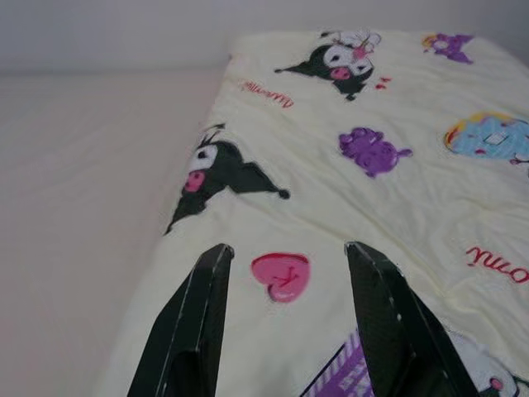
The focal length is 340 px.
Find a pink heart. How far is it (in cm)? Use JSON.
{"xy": [280, 275], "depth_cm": 38.7}
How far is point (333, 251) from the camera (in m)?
0.410
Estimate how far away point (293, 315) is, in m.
0.352
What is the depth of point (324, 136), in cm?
57.8
